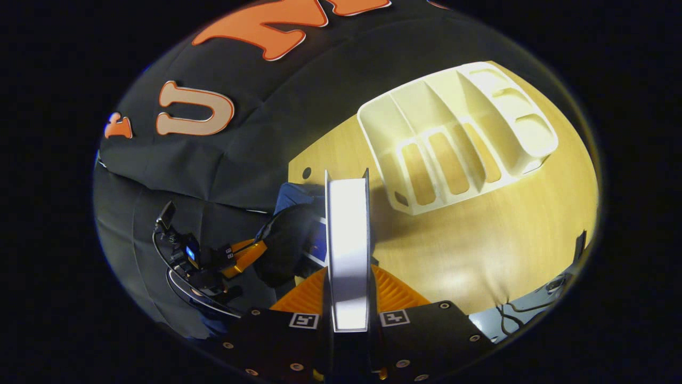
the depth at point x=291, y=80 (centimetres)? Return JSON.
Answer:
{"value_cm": 34.3}
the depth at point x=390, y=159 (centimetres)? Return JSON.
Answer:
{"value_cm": 37.2}
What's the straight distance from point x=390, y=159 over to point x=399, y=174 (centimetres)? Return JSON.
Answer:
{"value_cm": 4.6}
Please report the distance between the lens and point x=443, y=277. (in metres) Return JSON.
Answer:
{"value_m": 0.287}
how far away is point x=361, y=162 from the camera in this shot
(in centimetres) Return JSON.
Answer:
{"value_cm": 52.3}
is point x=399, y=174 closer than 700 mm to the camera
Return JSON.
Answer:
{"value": true}
